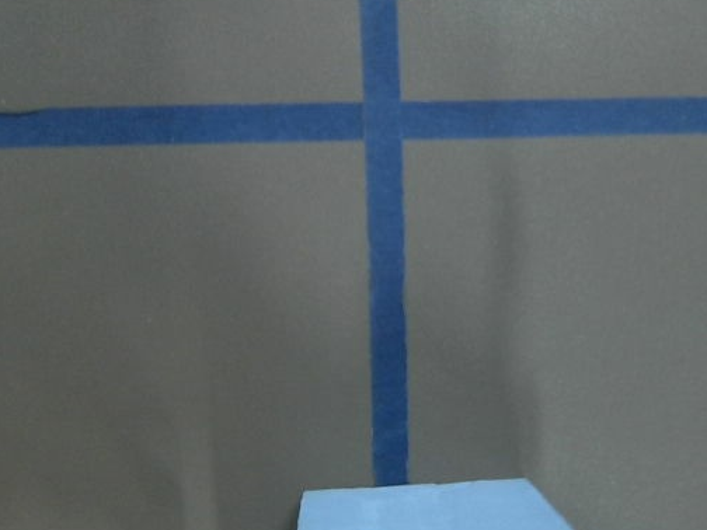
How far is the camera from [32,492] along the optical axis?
0.570 ft

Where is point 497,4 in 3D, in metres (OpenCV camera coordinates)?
(0.038, -0.069, 0.176)

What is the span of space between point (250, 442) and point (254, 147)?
3.10 inches

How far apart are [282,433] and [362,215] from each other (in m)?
0.063

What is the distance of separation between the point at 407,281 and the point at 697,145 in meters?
0.088

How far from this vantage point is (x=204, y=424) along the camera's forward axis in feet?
0.572

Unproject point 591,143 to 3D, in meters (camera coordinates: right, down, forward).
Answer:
(0.064, -0.033, 0.176)

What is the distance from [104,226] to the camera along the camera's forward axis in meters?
0.174

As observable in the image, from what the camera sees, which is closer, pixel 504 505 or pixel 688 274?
pixel 504 505

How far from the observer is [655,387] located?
177 millimetres

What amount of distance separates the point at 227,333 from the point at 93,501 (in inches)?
2.28

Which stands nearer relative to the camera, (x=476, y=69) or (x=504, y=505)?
(x=504, y=505)

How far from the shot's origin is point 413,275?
0.175 metres

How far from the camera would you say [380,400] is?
0.175 m

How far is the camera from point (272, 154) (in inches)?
6.88

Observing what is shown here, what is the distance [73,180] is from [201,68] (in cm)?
4.4

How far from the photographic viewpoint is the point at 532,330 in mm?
176

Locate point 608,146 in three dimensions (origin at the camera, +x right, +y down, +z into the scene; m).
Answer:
(0.069, -0.032, 0.176)

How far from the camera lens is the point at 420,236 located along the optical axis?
175 mm

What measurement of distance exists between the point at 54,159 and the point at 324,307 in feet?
0.264
